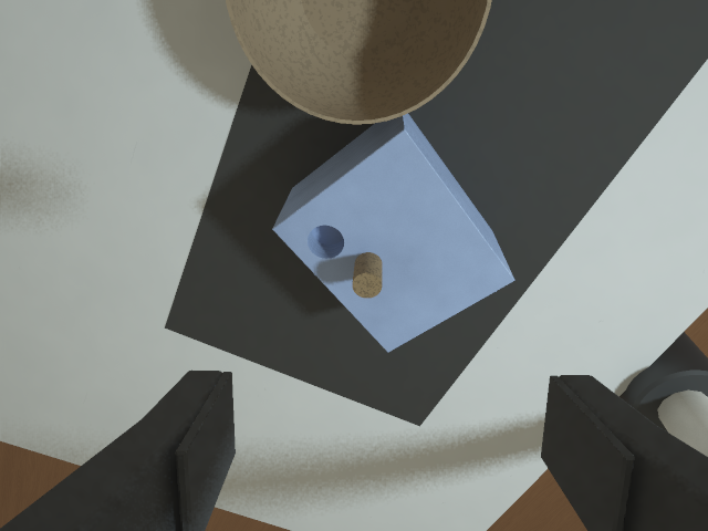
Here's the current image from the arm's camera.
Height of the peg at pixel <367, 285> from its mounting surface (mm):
28
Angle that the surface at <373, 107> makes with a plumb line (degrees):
9
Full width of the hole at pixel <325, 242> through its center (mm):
25
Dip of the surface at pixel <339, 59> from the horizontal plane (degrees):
45
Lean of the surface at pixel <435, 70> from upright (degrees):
14
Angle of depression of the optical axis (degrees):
60
